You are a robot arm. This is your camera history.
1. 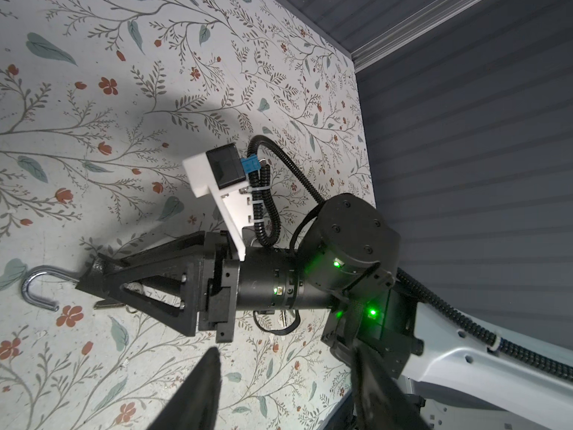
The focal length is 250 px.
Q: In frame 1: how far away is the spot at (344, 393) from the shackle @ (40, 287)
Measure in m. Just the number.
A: 0.481
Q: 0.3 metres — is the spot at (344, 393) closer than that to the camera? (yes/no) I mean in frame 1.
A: No.
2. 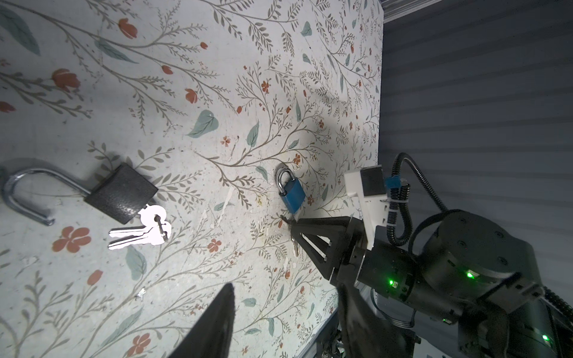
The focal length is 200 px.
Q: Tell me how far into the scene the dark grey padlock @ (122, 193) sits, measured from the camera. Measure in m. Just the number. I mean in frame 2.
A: 0.138
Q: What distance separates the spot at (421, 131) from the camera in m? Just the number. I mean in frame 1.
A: 0.656
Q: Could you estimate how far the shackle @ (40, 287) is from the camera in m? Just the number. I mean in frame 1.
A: 0.194
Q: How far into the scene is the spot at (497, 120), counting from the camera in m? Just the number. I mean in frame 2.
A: 0.489
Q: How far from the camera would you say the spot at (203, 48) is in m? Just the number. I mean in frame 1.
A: 0.335
